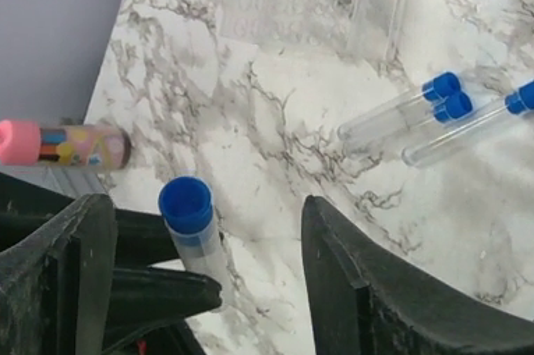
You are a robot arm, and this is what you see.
**camera to the blue cap at column 186, row 195 distance pls
A: 23.9 centimeters B: 9.9 centimeters C: 15.4 centimeters D: 6.4 centimeters**
C

**What's the minimum gripper opening that fits around the blue cap at column 186, row 195? Give it in cm.**
1.3 centimeters.

